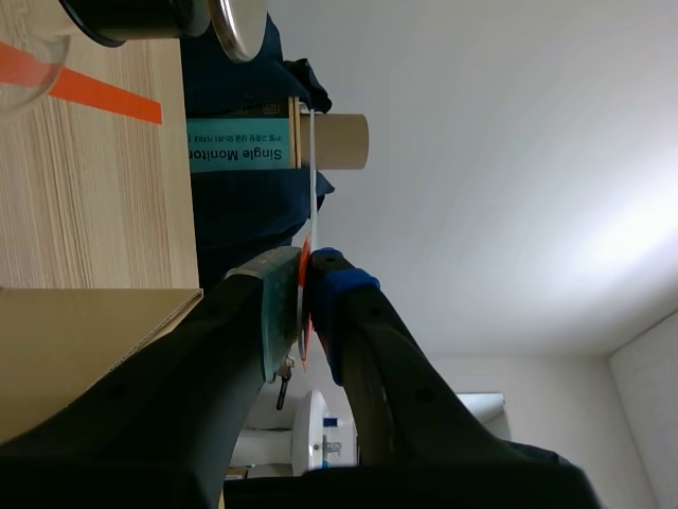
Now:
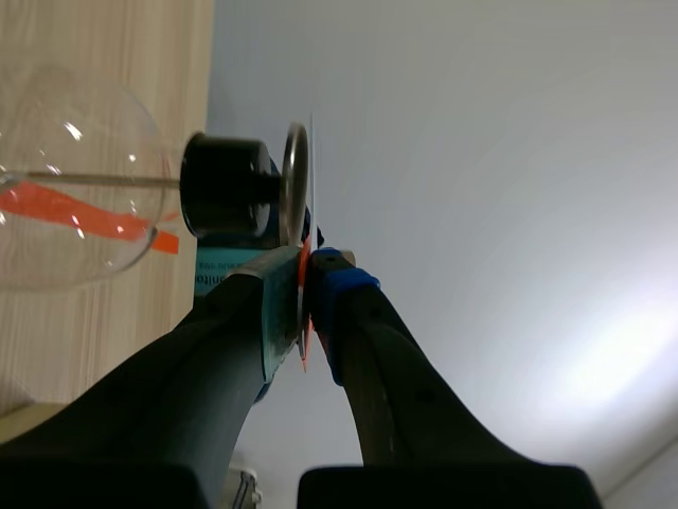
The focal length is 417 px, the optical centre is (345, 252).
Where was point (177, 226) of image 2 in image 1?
[155, 90]
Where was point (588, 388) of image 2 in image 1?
[610, 257]
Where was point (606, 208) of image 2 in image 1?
[660, 54]
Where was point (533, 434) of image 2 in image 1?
[549, 302]
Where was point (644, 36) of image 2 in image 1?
out of view
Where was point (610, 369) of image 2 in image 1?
[636, 238]
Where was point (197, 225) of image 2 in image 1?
[94, 16]
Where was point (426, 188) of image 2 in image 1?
[448, 41]
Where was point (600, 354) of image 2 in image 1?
[627, 223]
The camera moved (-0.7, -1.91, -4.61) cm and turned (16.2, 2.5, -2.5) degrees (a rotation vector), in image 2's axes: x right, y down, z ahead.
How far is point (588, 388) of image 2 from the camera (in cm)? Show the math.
In image 1: (610, 257)
Lens distortion: small
With the camera's turn undone = (610, 257) rotated by (-16.2, -2.5, 2.5) degrees = (594, 388)
Disparity in x = 594 - 588 = 6 px, too small to triangulate
Estimated depth ~ 158.3 cm
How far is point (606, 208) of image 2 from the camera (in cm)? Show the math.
In image 1: (660, 54)
Lens distortion: small
With the camera's turn undone = (660, 54) rotated by (-16.2, -2.5, 2.5) degrees = (614, 200)
Disparity in x = 614 - 606 = 8 px, too small to triangulate
Estimated depth ~ 107.5 cm
